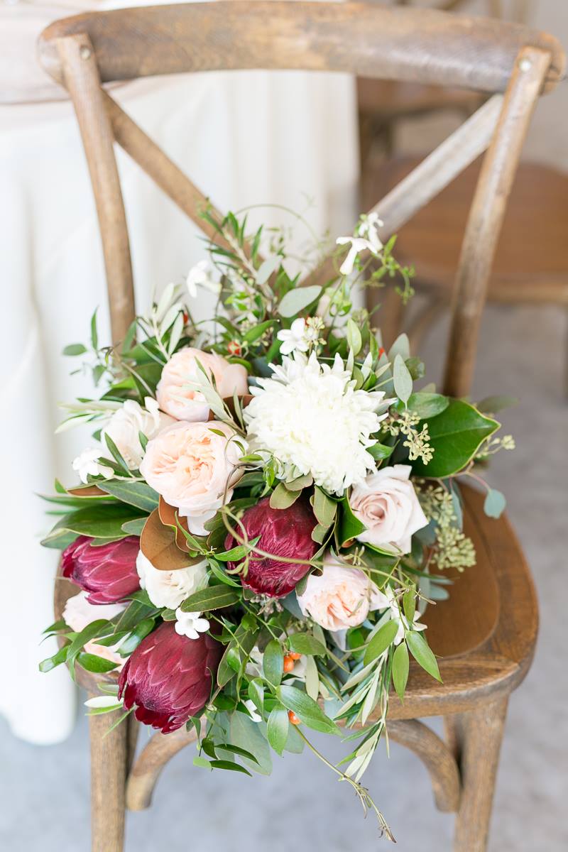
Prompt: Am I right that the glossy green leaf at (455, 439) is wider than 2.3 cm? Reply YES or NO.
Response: YES

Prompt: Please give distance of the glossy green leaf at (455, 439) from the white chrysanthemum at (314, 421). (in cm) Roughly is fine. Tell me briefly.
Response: Roughly 18 cm.

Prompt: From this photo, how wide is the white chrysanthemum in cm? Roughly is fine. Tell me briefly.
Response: 12 cm, roughly.

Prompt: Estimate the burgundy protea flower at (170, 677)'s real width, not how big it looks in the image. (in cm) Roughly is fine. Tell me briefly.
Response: Maybe 7 cm.

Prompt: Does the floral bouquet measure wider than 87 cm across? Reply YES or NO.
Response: NO

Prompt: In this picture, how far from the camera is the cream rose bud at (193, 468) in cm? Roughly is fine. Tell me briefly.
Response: Around 108 cm.

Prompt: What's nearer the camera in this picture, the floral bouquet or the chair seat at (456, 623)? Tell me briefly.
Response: The nearer one is the floral bouquet.

